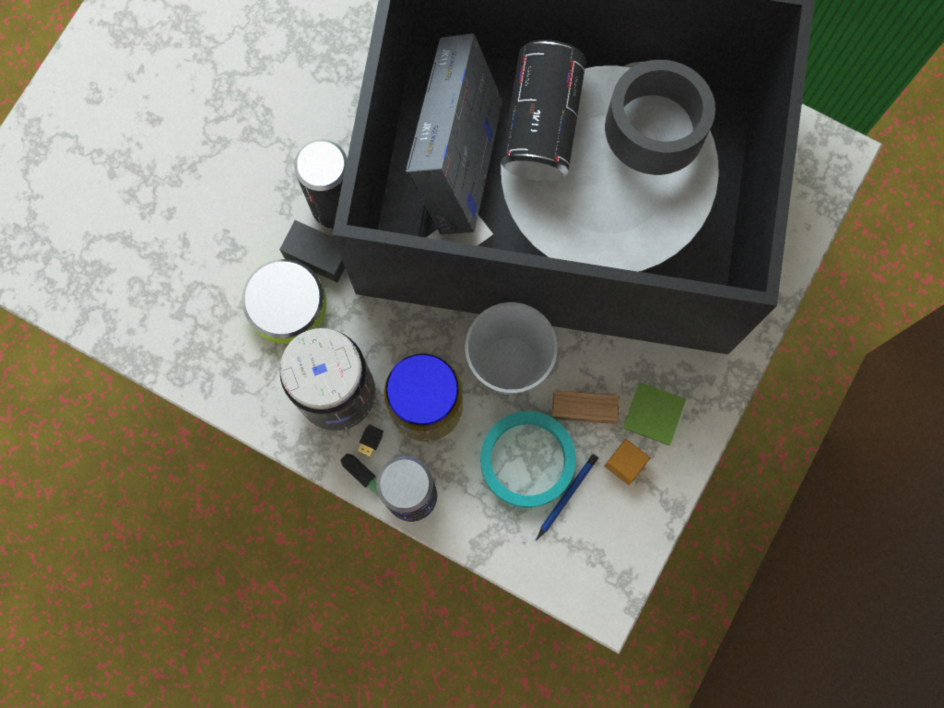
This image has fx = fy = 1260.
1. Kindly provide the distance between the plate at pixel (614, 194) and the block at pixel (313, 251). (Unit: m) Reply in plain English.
Best guess: 0.32 meters.
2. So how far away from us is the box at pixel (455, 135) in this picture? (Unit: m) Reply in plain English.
I'd say 1.23 meters.
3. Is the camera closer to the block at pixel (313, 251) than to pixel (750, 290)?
no
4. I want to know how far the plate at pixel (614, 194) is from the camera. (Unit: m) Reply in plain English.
Maybe 1.26 meters.
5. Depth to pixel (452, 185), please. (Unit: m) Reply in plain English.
It's 1.22 meters away.
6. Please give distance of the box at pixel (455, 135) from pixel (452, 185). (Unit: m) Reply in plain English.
Somewhere around 0.05 meters.
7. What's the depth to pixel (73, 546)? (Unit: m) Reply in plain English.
Around 1.99 meters.
